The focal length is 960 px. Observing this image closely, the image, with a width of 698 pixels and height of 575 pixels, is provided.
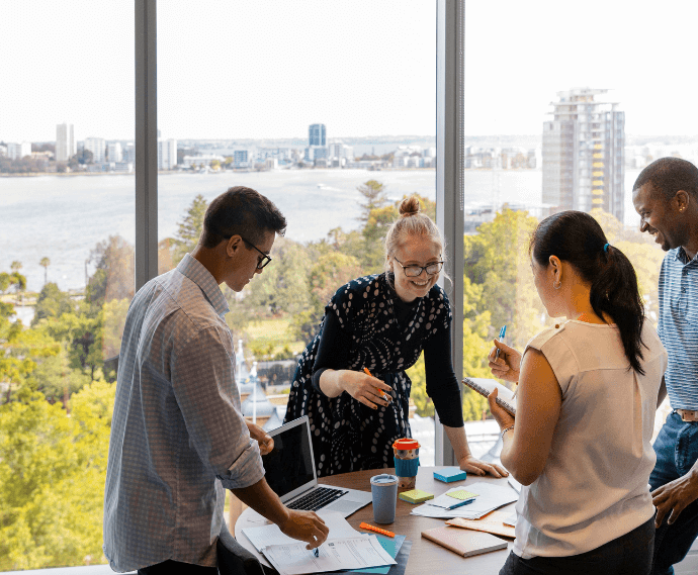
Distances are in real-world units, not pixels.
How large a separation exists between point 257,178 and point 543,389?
2.23m

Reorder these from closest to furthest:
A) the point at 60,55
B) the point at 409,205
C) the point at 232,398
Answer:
the point at 232,398 → the point at 409,205 → the point at 60,55

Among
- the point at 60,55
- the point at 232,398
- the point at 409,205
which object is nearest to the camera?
the point at 232,398

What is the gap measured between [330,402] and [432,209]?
4.08 feet

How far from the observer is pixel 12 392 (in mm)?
3759

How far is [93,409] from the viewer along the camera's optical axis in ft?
12.6

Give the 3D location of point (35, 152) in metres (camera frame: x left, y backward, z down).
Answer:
(1.22, -3.76, -0.52)

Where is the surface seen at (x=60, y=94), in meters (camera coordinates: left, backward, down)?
(1.12, -3.78, -0.75)

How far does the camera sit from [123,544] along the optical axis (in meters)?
2.25

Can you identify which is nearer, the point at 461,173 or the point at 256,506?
the point at 256,506

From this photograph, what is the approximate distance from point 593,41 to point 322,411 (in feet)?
6.93

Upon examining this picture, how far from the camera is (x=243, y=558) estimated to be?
206 centimetres

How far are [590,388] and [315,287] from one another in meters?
2.19

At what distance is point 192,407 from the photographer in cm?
212

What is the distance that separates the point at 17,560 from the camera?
379cm

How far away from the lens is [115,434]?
234 cm

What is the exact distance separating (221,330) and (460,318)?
2.13 metres

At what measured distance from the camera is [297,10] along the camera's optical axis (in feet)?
12.9

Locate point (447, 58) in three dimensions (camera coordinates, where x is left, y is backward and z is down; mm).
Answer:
(-405, -4027, -941)

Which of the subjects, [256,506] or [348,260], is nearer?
[256,506]

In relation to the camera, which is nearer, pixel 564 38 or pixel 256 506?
pixel 256 506

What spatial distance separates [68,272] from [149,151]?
0.58 metres

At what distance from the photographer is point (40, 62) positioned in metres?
3.76
